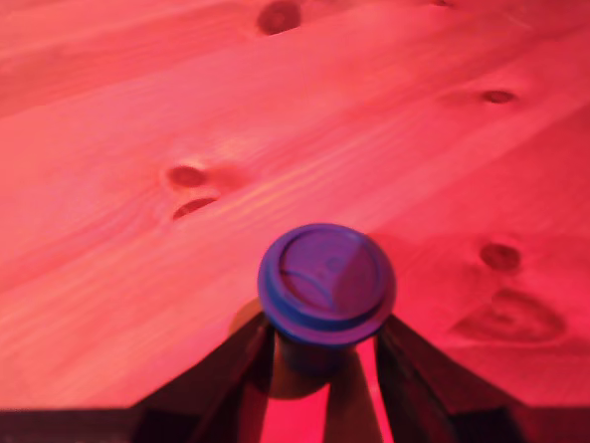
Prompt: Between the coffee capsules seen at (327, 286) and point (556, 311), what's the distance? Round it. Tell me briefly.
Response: Around 10 cm, point to point.

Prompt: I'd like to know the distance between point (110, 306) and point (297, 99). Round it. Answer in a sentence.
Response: That's roughly 13 cm.

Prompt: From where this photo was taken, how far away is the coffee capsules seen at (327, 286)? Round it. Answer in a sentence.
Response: The camera is 10 cm from the coffee capsules seen at (327, 286).

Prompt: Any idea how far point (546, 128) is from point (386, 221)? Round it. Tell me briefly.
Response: 10 cm or so.

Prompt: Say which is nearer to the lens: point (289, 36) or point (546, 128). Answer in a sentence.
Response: It's point (546, 128).

